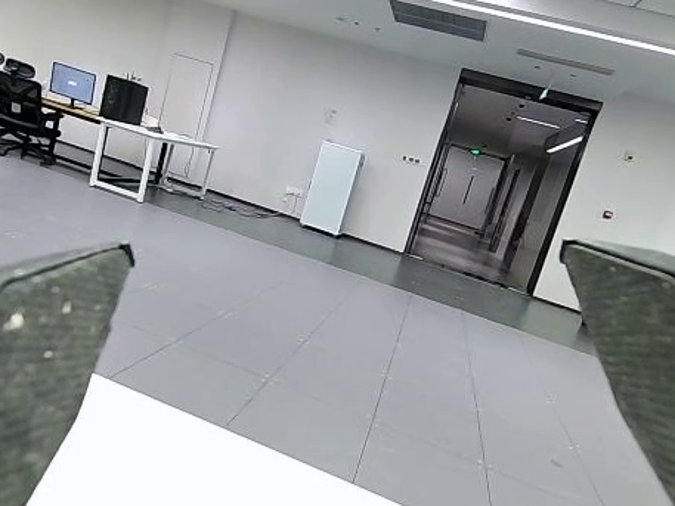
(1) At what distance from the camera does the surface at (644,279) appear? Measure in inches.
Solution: Approximately 2.6 inches.
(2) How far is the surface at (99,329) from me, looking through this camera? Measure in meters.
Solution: Approximately 0.090 meters.
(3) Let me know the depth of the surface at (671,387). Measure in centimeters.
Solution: Approximately 6.2 centimeters.
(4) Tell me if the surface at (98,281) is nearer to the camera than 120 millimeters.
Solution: Yes.
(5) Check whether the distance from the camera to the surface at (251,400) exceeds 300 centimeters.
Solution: No.
